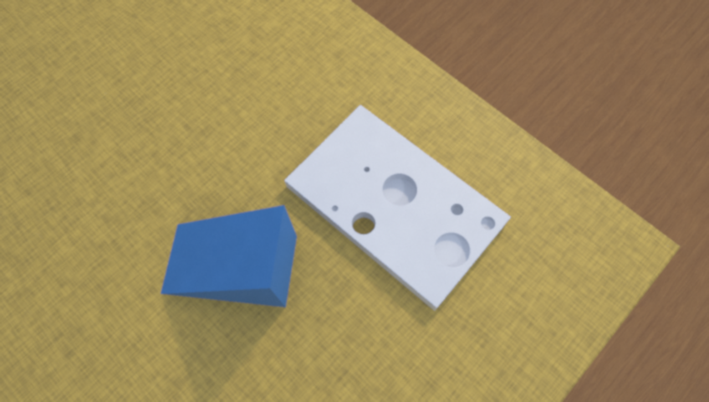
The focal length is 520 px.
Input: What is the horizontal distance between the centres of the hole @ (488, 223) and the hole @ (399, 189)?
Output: 3.5 inches
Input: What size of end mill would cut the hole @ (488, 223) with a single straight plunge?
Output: 0.5 inches
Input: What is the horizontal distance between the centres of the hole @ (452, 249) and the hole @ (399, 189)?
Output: 3.0 inches
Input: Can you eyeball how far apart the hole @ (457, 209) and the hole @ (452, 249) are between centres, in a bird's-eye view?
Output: 1.6 inches
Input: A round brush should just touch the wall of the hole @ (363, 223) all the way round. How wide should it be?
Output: 0.9 inches
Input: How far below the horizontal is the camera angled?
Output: 68°
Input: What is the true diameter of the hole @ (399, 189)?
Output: 1.3 inches
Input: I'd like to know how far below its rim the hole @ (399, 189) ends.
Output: 0.5 inches
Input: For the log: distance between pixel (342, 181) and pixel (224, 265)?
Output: 5.4 inches
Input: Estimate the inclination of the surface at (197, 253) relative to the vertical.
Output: 55°
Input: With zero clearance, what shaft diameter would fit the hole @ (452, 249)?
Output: 1.3 inches
